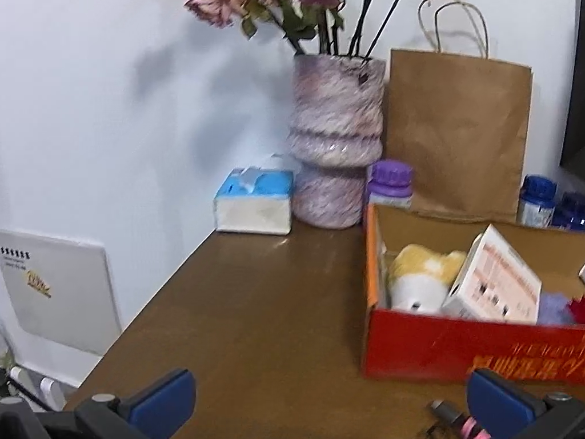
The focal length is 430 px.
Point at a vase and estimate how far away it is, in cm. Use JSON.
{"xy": [336, 123], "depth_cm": 52.7}
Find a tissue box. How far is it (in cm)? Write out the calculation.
Pixel: (253, 198)
Endpoints: (214, 198), (290, 202)
Apparent span = sqrt((290 - 214)^2 + (202 - 198)^2) = 76 px
Physical span: about 10.4 cm
Depth = focal length * physical span / apparent span = 430 * 10.4 / 76 = 58.8 cm
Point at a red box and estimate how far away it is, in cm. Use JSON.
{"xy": [403, 345], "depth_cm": 32.6}
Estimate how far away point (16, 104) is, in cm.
71.3
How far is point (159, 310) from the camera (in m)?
0.411
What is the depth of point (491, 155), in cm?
55.9
